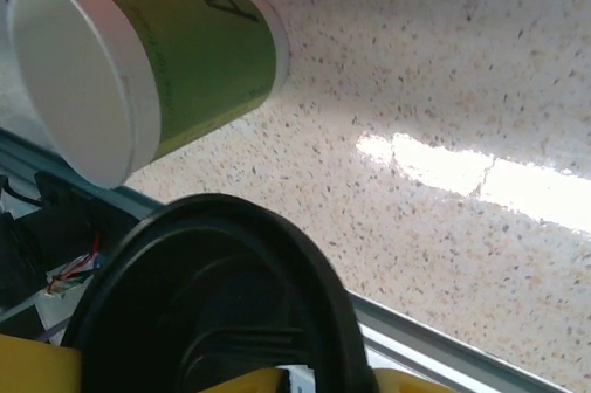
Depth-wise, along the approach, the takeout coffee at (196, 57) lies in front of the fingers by 137 millimeters.
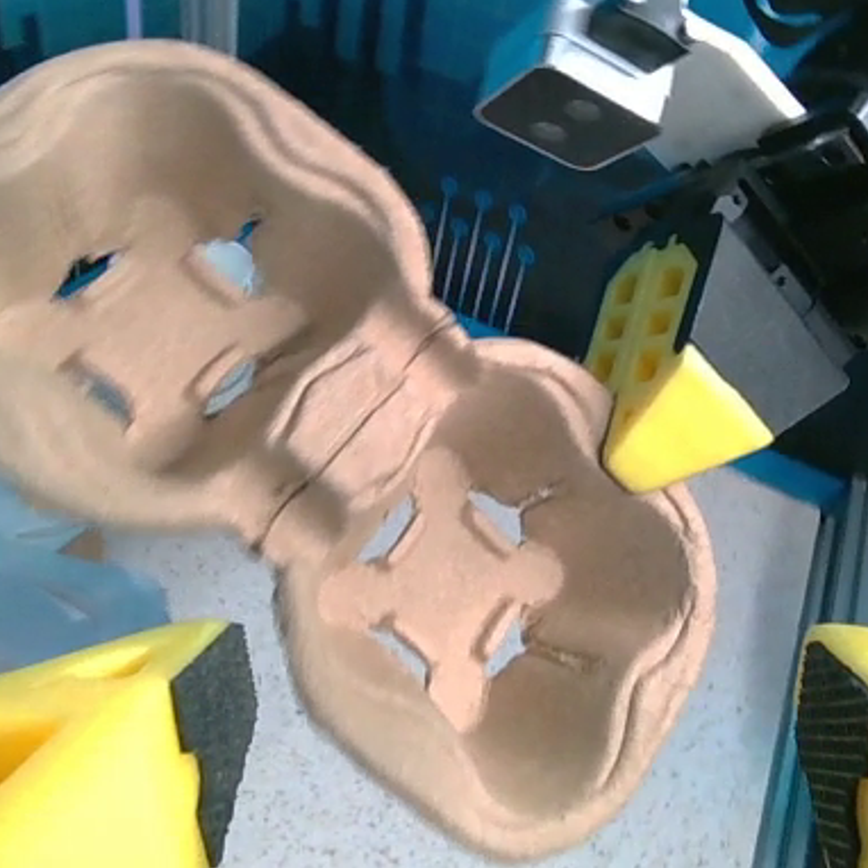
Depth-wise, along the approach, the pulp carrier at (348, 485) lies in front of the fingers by 85 millimeters.
